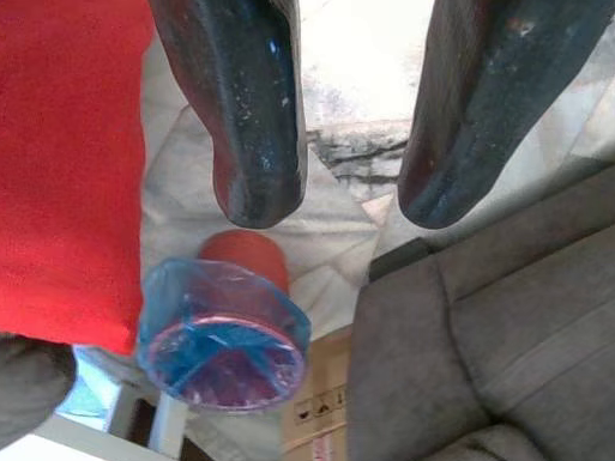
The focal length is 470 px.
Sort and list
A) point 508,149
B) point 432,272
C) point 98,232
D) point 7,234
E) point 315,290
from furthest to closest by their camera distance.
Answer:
point 315,290, point 432,272, point 98,232, point 7,234, point 508,149

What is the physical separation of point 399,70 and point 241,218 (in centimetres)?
72.2

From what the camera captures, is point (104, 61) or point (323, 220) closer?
point (104, 61)

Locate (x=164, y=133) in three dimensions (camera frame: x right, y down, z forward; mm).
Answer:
(-250, -170, 827)

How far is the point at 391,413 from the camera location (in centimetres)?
71.7

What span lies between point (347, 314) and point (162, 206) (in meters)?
0.486

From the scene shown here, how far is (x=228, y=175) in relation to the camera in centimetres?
8.0

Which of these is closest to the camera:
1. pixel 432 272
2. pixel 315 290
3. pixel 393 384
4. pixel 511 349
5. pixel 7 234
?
pixel 7 234

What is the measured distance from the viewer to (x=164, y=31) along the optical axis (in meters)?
0.058

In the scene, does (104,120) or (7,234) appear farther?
(104,120)

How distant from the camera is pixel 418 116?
0.092 m

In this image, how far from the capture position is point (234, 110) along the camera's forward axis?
62 mm

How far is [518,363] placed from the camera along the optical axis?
0.625 metres

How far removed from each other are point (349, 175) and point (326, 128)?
0.344 ft

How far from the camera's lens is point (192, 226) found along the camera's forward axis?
3.130ft

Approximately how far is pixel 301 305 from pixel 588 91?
0.713 metres

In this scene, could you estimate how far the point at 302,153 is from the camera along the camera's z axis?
0.084 meters

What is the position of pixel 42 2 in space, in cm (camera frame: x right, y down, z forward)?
(-21.0, -18.1, 36.8)

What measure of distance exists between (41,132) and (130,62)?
125 mm

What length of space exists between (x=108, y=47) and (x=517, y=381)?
616 mm

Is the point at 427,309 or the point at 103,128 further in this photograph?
the point at 427,309

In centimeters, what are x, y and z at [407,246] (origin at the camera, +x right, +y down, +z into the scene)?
(20.3, 3.2, 96.7)

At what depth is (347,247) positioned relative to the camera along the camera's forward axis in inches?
38.80
